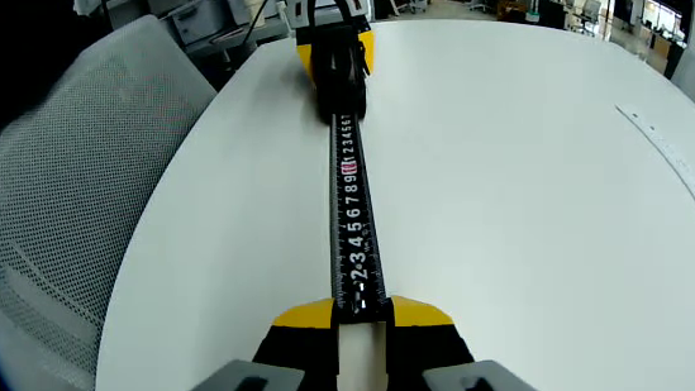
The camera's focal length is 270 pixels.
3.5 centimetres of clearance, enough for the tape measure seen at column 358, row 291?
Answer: yes
